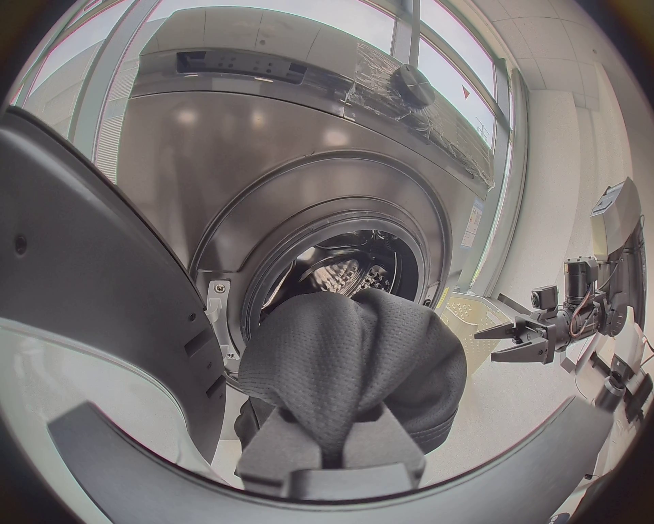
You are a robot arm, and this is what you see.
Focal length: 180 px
Which of pixel (294, 178) and pixel (434, 268) is the camera farther from?

pixel (434, 268)

Which of pixel (195, 211) and pixel (358, 190) is the camera farther from?

pixel (358, 190)

How far away from the viewer does pixel (356, 221) sit?

19.4 centimeters

Along the viewing direction, how far away is pixel (292, 219)?

17.1 centimeters

depth from camera for pixel (406, 151)

17.6 centimeters

